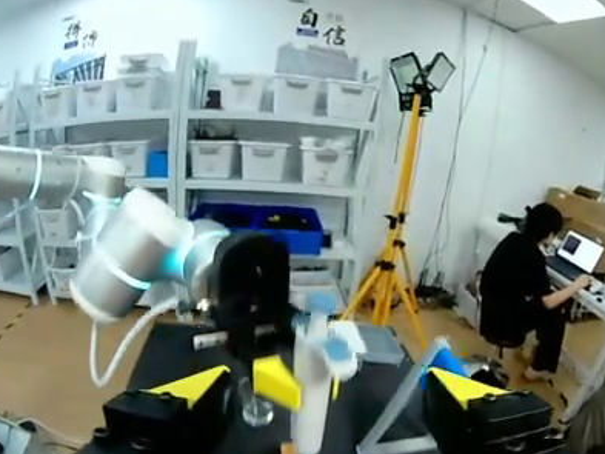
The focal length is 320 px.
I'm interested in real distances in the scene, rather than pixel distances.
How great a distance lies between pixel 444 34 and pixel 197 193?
235.1 centimetres

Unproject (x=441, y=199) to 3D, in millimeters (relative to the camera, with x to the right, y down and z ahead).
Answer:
(1158, -251, 2562)

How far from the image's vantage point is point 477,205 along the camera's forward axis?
2623mm

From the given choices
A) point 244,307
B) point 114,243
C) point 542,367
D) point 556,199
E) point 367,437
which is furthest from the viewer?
point 556,199

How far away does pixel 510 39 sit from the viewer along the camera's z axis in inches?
85.55

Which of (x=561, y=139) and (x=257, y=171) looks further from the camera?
(x=561, y=139)

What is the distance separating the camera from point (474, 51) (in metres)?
2.205

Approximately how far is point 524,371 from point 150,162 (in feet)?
9.142

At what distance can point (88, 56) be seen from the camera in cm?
196.4

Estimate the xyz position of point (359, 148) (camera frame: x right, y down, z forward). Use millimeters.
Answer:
(401, -570, 2273)

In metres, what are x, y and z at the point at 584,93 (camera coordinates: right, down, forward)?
(3.015, -1.599, 2.335)

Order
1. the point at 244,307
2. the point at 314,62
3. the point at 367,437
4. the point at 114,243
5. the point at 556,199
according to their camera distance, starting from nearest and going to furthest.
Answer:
the point at 244,307, the point at 114,243, the point at 367,437, the point at 314,62, the point at 556,199

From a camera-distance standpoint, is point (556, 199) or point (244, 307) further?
point (556, 199)

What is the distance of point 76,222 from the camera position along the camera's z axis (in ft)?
6.449

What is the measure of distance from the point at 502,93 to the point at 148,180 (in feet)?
9.517

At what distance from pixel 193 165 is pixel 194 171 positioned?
0.140 feet

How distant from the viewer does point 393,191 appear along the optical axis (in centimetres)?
251.5

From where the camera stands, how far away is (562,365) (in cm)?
167.7

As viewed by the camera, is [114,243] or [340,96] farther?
[340,96]

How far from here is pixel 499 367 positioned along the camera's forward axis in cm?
173.2

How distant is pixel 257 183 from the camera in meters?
1.914

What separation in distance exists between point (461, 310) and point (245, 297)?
2.602 metres

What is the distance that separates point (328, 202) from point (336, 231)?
0.247 meters
